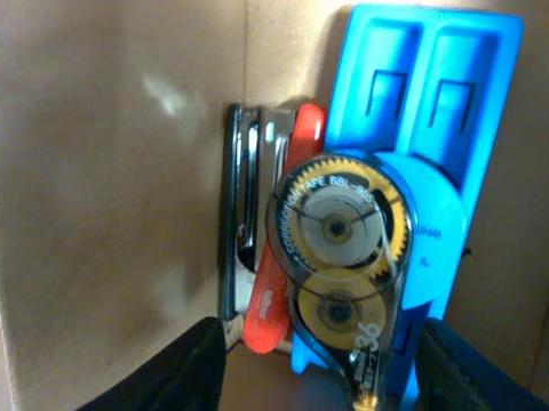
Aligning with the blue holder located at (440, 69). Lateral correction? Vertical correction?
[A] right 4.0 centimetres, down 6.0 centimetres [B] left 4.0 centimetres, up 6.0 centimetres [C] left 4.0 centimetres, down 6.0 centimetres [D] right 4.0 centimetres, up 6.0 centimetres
[D]

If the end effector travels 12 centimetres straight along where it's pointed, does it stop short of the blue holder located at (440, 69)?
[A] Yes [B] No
[B]

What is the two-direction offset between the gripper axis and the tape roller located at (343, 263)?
Right 0.9 centimetres, up 0.6 centimetres.

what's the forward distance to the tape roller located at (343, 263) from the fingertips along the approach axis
2.4 centimetres.

